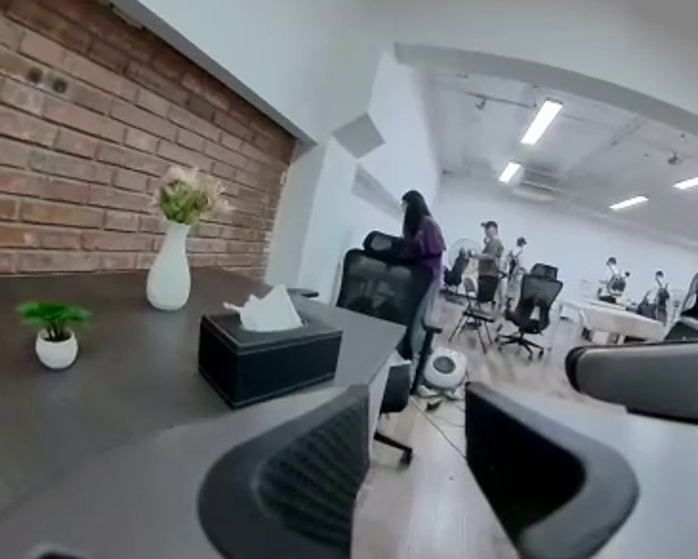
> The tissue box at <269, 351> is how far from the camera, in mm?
403
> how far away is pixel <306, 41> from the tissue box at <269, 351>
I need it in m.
1.207
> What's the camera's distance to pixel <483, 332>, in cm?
346.4
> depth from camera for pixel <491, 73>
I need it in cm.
123.3
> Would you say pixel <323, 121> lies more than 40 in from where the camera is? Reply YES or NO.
YES
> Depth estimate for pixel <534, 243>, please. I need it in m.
3.775
